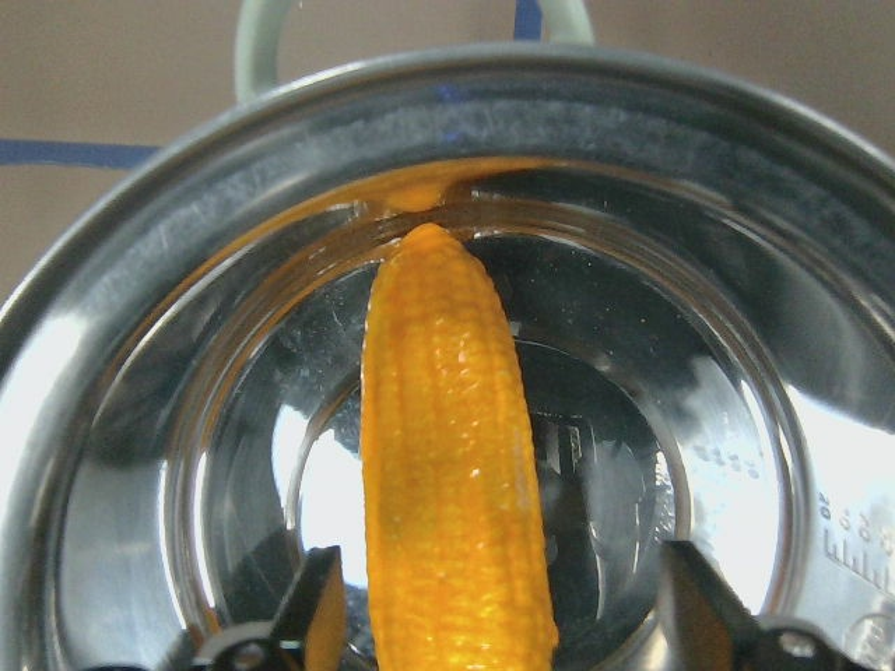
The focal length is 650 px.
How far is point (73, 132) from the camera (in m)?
0.247
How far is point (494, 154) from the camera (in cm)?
12.9
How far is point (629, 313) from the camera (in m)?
0.204
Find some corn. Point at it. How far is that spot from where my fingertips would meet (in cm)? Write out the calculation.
Where the fingertips would meet: pixel (499, 574), depth ≈ 16.0 cm
Corn: pixel (455, 534), depth ≈ 16.9 cm
Ahead = object depth - fingertip depth = 16.9 - 16.0 = 0.9 cm
Right of the fingertips ≈ -1.1 cm
Down from the fingertips ≈ -0.7 cm
Straight-line distance = √(ahead² + right² + down²) = √(0.9² + (-1.1)² + (-0.7)²) = 1.6 cm
